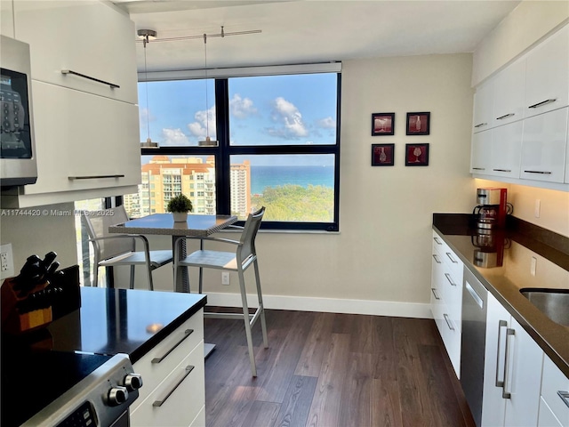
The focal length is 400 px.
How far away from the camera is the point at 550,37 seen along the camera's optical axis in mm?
2055

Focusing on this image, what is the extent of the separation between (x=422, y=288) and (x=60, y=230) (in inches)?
123

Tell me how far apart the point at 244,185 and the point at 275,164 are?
0.38m

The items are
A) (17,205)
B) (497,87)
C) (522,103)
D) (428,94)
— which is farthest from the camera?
(428,94)

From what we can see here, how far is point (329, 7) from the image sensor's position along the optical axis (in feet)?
8.18

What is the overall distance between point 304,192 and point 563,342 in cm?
289

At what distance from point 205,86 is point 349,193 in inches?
70.0

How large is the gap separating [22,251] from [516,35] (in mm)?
2845

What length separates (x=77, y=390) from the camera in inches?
37.7

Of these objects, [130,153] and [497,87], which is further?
[497,87]

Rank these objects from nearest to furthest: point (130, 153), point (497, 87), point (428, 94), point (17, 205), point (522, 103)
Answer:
1. point (17, 205)
2. point (130, 153)
3. point (522, 103)
4. point (497, 87)
5. point (428, 94)

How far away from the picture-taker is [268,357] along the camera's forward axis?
3.06 metres

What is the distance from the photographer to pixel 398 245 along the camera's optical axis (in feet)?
12.4

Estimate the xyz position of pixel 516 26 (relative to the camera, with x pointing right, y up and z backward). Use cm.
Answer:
(141, 114, -245)

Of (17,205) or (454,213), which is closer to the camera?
(17,205)

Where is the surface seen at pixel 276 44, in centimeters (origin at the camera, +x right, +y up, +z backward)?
(-7, 135, -321)

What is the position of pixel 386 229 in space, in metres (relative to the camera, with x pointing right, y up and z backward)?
(0.95, -0.15, -3.77)

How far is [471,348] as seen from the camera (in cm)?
218

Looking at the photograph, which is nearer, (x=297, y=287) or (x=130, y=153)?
(x=130, y=153)

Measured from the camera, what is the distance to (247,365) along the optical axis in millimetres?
2939

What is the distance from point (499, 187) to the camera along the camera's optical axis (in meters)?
3.49

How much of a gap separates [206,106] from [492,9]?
2589 mm

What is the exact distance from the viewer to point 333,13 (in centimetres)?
259
